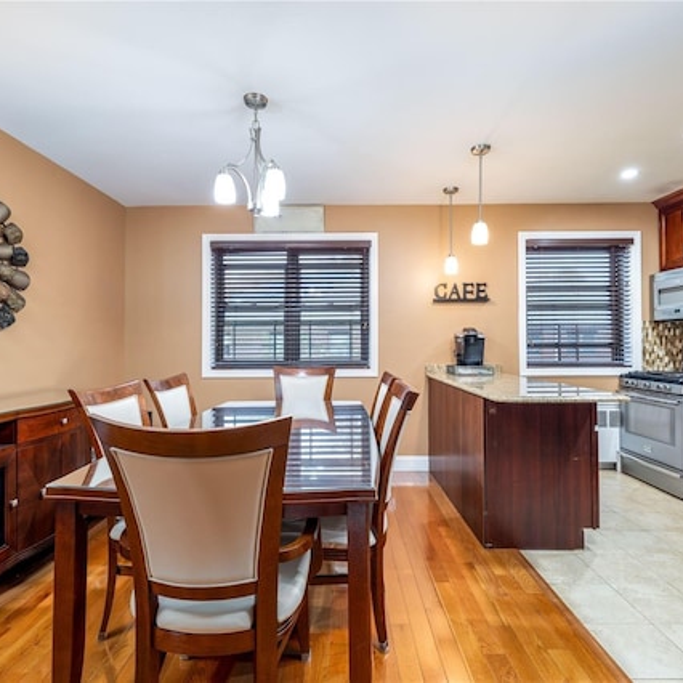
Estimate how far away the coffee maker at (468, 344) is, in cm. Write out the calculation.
Edge pixels: (469, 327), (469, 366)
Physical size: about 34.8 cm
Apparent size = 366 - 327 = 39 px
Focal length: about 430 px
Distance from the camera = focal length * physical size / apparent size = 430 * 34.8 / 39 = 383.7 cm
